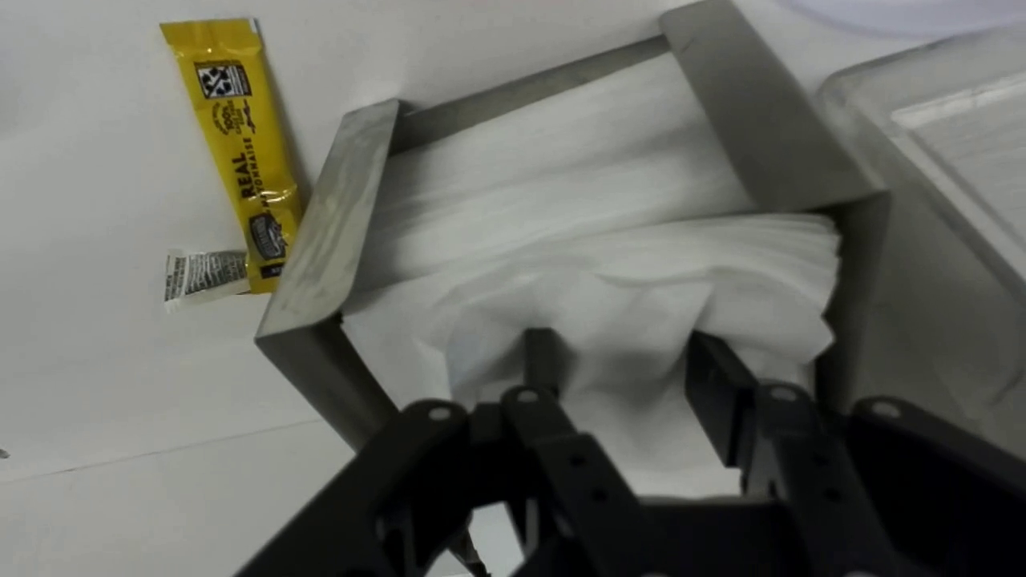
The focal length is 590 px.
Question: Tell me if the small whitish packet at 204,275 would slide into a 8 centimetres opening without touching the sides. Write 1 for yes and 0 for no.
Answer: 1

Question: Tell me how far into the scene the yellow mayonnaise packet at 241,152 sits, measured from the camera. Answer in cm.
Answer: Approximately 21.5 centimetres

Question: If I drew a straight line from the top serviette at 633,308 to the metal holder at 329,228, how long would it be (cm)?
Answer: Approximately 8.5 centimetres

